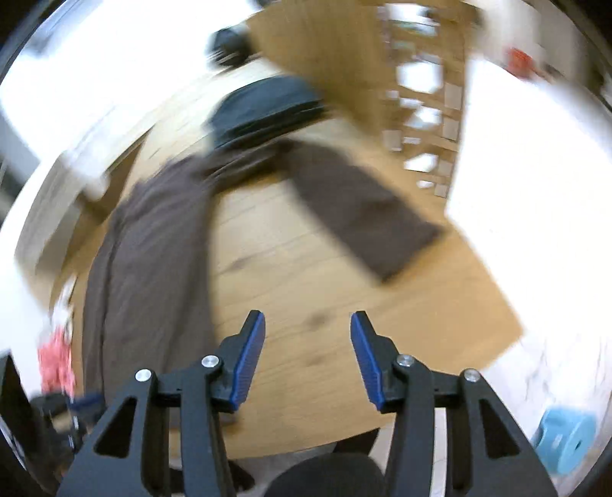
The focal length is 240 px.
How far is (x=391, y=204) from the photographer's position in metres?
0.220

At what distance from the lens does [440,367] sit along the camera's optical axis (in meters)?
0.142

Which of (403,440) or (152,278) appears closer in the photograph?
(403,440)

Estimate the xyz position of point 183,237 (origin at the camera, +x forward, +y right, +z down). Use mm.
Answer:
(283, -164, -24)

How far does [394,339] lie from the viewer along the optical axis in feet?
0.538

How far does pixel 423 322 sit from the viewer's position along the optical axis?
0.535 ft

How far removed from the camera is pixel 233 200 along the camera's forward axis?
0.980 feet

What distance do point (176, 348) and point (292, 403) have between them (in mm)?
140

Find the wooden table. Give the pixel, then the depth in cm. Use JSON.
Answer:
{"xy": [306, 268], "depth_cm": 21.8}

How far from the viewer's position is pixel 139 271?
0.288m

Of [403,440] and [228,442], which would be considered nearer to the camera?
[403,440]

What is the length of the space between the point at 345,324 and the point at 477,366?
0.115 metres

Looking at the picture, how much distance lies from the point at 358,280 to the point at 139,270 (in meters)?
0.308

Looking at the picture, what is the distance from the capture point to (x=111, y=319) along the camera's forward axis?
268 millimetres

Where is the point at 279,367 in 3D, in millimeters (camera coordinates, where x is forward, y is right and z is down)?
(181, -23, 94)

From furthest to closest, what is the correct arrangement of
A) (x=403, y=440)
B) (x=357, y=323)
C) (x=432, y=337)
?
(x=432, y=337) → (x=357, y=323) → (x=403, y=440)

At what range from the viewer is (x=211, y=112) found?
523 millimetres

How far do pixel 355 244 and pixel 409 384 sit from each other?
0.521ft
